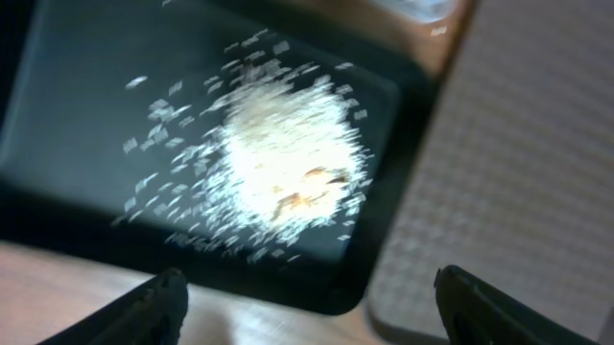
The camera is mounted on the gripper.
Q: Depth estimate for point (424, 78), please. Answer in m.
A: Close to 0.212 m.
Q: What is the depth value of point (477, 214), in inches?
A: About 10.9 in.
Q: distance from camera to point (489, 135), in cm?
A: Point (489, 135) sits about 26.7 cm away.
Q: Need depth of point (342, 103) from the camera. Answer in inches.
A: Estimated at 9.3 in.
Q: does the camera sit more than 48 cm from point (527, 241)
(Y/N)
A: N
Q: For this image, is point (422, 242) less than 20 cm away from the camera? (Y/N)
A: N
